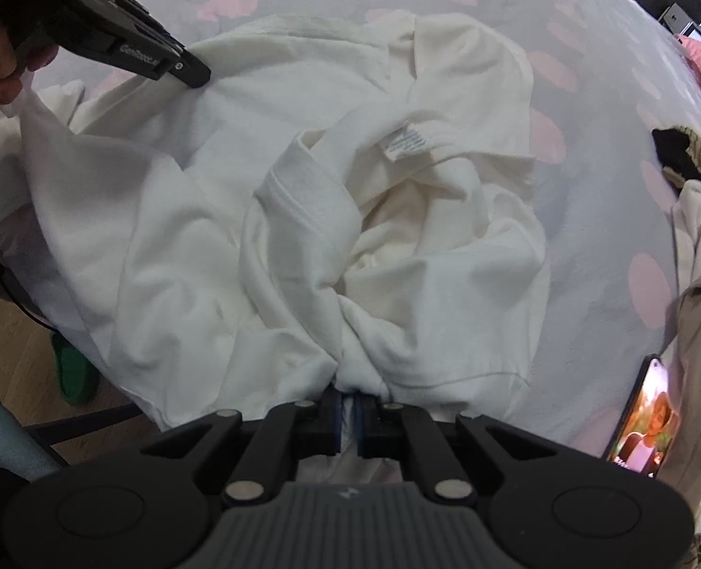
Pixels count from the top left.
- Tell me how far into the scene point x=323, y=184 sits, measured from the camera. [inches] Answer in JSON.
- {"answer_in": 5.8}
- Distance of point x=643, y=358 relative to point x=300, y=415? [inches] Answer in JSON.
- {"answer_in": 10.8}
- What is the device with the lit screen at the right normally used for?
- Making calls and using apps
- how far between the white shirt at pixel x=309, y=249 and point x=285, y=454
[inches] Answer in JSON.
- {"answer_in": 3.2}
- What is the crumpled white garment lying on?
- A grey cloth with pink spots
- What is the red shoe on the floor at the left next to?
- The shoe there is green, not red.
